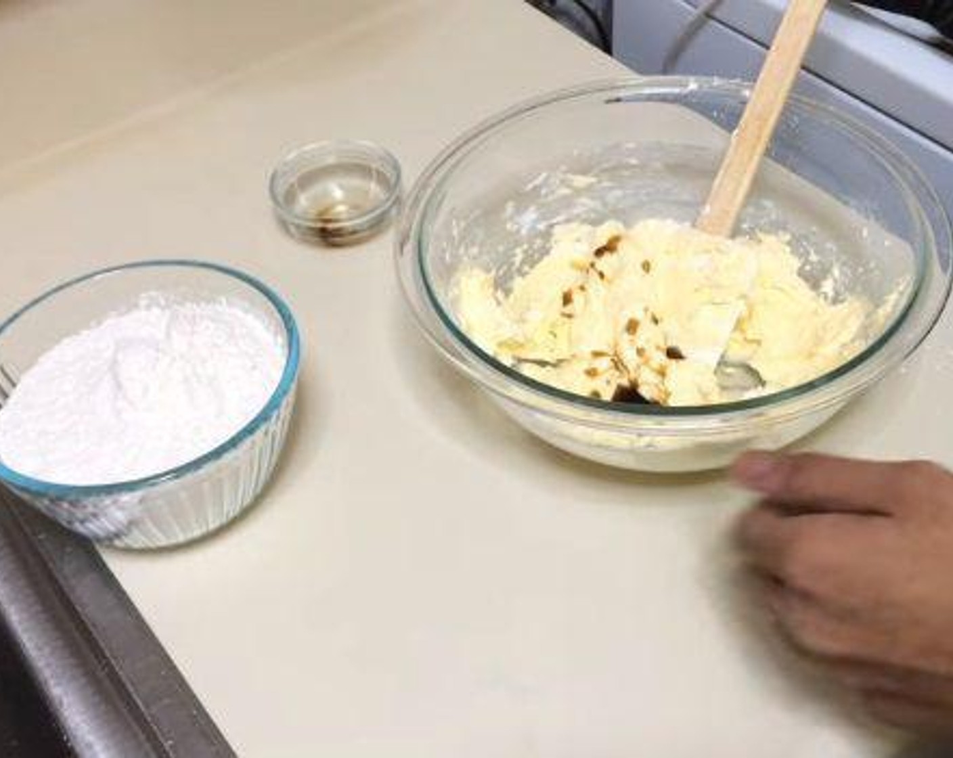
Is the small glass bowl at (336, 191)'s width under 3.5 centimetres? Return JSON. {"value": false}
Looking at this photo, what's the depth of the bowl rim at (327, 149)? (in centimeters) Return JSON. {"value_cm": 99.0}
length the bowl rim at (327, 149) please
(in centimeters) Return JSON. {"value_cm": 7.6}
